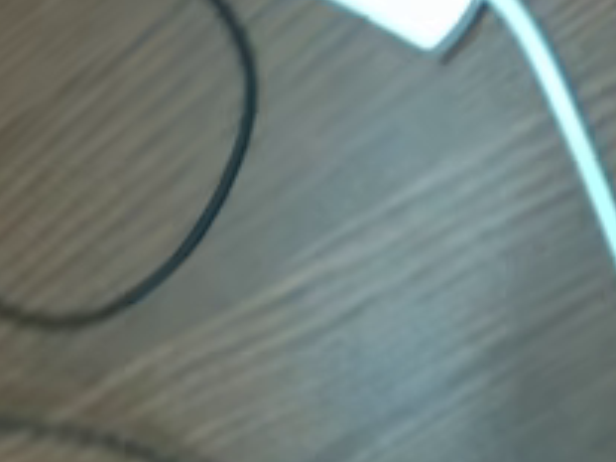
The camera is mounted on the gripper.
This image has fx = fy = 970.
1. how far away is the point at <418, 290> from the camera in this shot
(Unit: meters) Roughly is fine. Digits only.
0.39
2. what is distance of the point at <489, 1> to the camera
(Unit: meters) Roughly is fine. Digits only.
0.37
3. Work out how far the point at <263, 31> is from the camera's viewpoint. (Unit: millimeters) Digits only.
402
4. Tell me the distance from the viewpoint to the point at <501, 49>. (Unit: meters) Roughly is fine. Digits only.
0.38
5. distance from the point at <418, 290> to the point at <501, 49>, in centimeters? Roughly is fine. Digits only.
10
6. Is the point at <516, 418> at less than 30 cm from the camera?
No.
